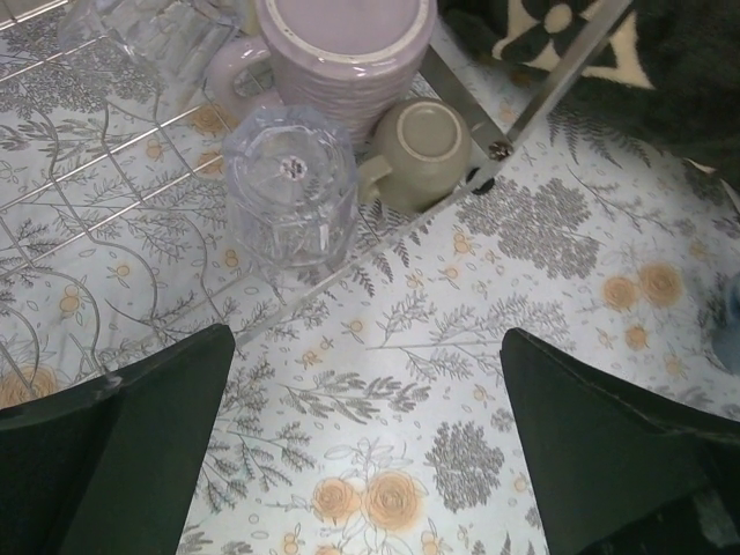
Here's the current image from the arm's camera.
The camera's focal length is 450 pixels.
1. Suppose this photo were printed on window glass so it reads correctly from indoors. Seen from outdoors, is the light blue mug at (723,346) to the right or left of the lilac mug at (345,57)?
left
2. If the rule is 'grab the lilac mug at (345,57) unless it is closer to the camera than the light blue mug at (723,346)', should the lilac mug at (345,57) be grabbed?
no
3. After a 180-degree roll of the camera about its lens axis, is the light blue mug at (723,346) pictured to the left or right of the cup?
left
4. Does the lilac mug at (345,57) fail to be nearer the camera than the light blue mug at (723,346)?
no
